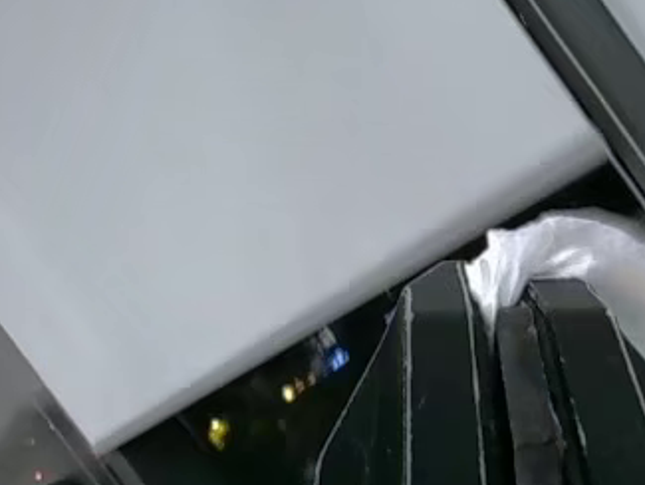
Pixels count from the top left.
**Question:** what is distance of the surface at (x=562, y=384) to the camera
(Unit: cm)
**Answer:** 7.2

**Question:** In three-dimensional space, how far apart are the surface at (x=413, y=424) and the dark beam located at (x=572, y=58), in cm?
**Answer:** 66.6

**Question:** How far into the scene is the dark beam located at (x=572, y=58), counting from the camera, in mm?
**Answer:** 672

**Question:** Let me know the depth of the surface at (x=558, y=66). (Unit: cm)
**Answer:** 68.5

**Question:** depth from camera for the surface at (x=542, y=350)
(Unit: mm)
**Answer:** 79

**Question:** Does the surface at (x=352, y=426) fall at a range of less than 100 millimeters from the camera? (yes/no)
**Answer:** Yes.

